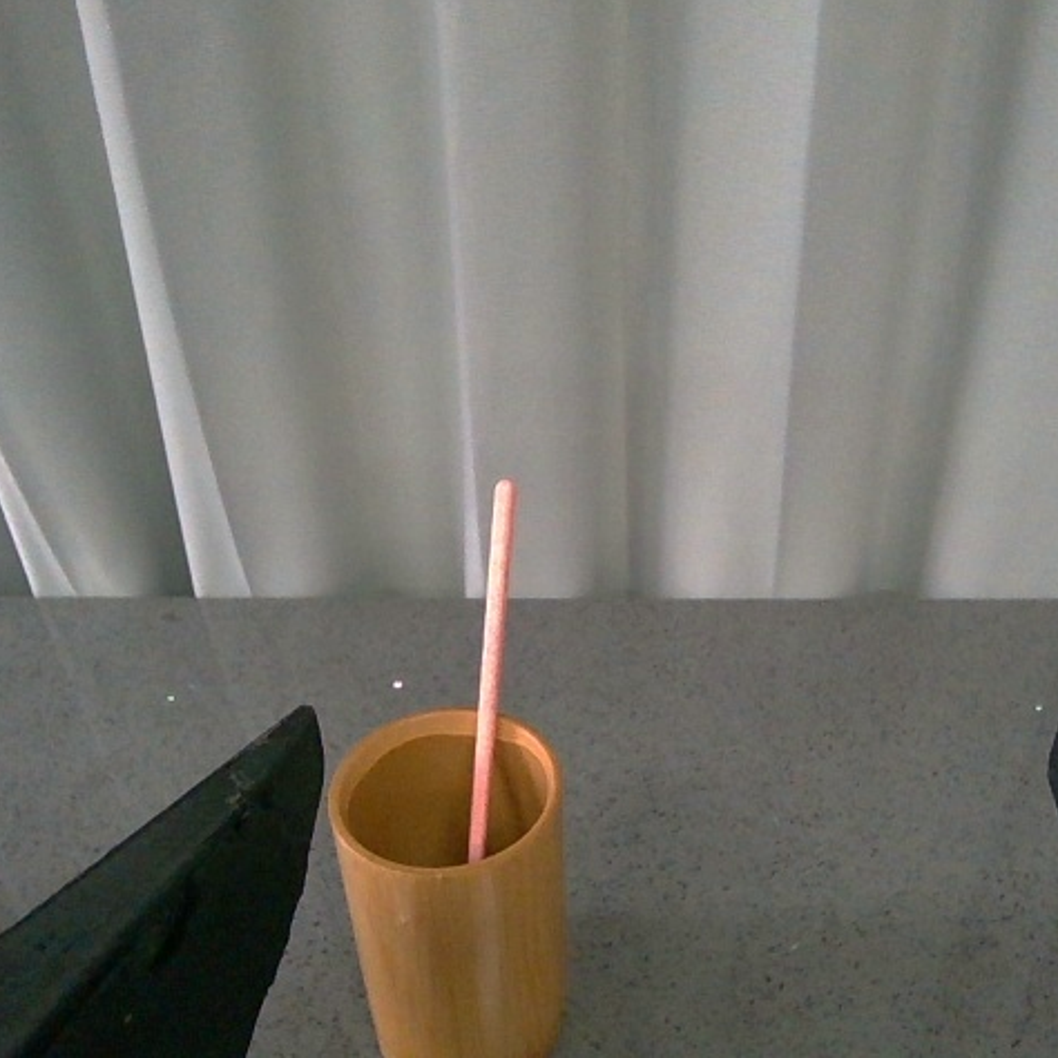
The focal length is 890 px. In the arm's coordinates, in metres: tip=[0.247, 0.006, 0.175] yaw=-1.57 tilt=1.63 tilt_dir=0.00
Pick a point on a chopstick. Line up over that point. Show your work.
Chopstick: at (487, 659)
Where the gripper would land: below the picture
Error right in the picture ≈ -0.050 m
Error up in the picture ≈ 0.188 m
Picture right, in the arm's axes = (cos(yaw), sin(yaw)) = (cos(-1.57), sin(-1.57)) = (0.001, -1.000)
Picture up, in the arm's axes = (-sin(yaw), cos(yaw)) = (1.000, 0.001)
Move = error right · picture right + error up · picture up = -0.050 · (0.001, -1.000) + 0.188 · (1.000, 0.001) = (0.188, 0.050) m
Goal = tip + move = (0.247, 0.006) + (0.188, 0.050) = (0.435, 0.056) m
Length of the move = √(0.188² + 0.050²) = 0.195 m
Lined up before the move (within 0.02 m)? 0.195 ≥ 0.02, so no
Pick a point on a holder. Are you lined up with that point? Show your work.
Holder: at (449, 891)
Where the gripper would land: below the picture
Error right in the picture ≈ -0.058 m
Error up in the picture ≈ 0.118 m
Picture right, in the arm's axes = (cos(yaw), sin(yaw)) = (cos(-1.57), sin(-1.57)) = (0.001, -1.000)
Picture up, in the arm's axes = (-sin(yaw), cos(yaw)) = (1.000, 0.001)
Move = error right · picture right + error up · picture up = -0.058 · (0.001, -1.000) + 0.118 · (1.000, 0.001) = (0.118, 0.058) m
Goal = tip + move = (0.247, 0.006) + (0.118, 0.058) = (0.365, 0.064) m
Length of the move = √(0.118² + 0.058²) = 0.131 m
Lined up (within 0.02 m)? 0.131 ≥ 0.02, so no
